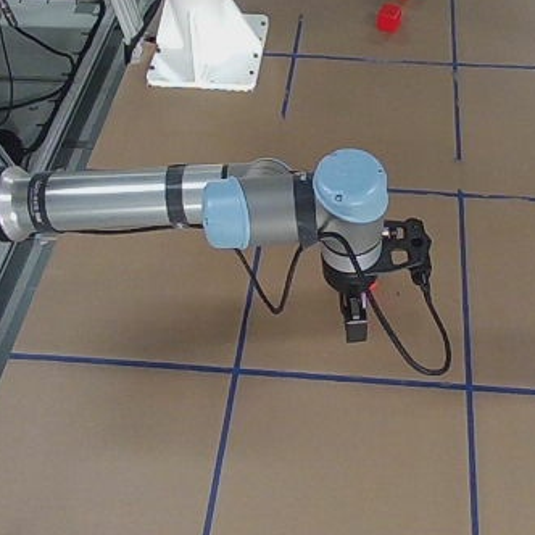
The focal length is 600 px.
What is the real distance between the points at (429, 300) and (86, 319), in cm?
62.8
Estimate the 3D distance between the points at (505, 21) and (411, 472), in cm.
114.5
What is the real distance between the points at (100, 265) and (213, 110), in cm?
44.0
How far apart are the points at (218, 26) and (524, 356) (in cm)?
96.9
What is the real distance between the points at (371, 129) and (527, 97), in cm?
38.4
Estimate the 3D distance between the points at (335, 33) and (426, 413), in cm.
98.0
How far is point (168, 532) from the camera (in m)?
0.887
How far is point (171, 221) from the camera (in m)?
0.745
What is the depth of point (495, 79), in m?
1.444
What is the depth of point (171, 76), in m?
1.418
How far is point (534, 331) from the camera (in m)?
1.068
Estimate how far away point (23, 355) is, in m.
1.041
